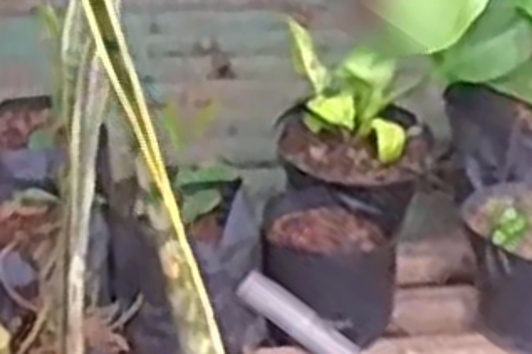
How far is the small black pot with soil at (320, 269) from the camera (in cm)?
133.3
